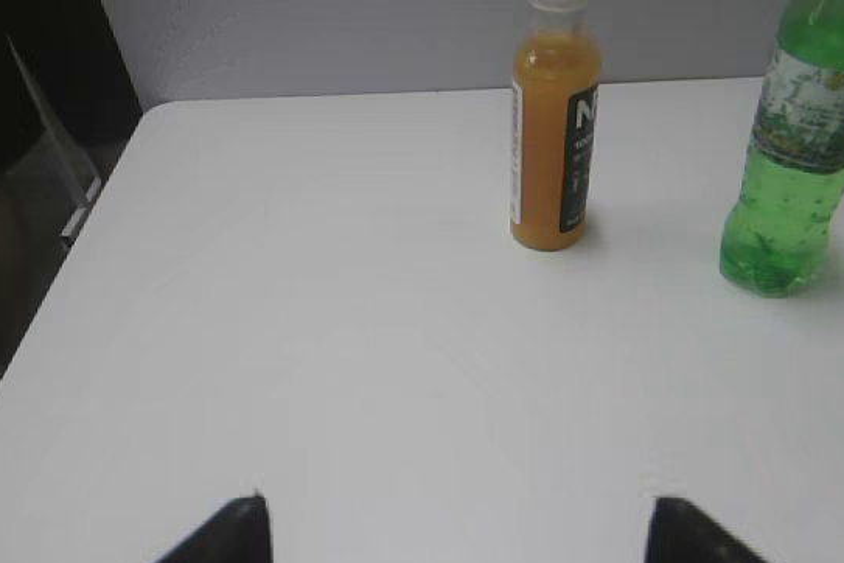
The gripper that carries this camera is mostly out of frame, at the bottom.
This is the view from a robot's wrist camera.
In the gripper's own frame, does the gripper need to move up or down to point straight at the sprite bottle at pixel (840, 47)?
Up
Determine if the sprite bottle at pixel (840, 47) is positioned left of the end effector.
No
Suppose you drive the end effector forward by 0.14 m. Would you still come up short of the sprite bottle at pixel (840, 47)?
Yes
